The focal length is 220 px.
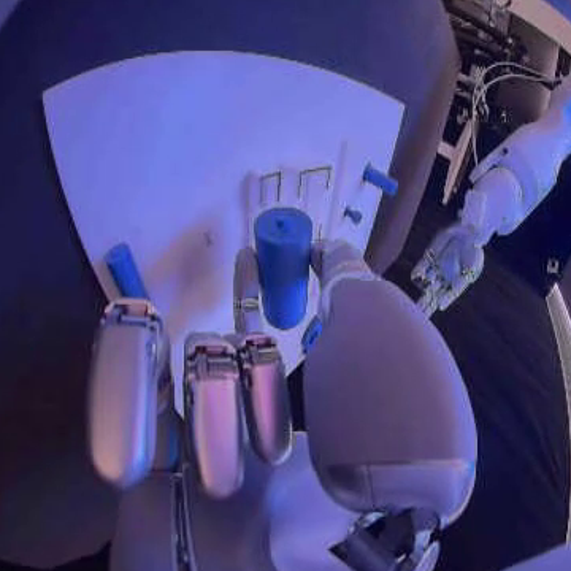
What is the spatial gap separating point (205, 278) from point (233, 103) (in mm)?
103

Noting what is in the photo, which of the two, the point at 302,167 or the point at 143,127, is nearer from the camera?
the point at 143,127

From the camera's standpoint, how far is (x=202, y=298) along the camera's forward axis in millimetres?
169

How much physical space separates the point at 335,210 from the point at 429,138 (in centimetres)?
41.9

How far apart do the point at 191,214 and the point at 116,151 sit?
58mm

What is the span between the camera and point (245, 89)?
0.118 metres

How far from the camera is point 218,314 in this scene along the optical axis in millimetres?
190

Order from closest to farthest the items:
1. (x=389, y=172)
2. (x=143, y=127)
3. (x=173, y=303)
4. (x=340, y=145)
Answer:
(x=143, y=127) → (x=173, y=303) → (x=340, y=145) → (x=389, y=172)

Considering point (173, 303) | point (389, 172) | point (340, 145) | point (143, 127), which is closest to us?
point (143, 127)

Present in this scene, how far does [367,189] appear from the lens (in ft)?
0.949

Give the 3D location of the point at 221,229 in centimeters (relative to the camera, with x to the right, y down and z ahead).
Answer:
(-4.8, -3.4, 15.5)

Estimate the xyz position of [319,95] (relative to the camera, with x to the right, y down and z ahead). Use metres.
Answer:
(0.028, -0.133, 0.161)

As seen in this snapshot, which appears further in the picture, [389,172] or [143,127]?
[389,172]

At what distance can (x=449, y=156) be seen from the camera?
1190 millimetres

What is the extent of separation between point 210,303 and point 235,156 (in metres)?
0.098

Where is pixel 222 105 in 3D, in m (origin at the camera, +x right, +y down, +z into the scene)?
(-0.039, -0.090, 0.114)

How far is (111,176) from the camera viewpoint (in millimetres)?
86

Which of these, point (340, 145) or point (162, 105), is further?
point (340, 145)

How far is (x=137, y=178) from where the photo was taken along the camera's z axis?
0.097 metres

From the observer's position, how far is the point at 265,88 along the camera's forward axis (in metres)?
0.127

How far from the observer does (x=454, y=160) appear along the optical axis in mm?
1192

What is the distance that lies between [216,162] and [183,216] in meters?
0.035

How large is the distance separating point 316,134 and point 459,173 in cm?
184.1
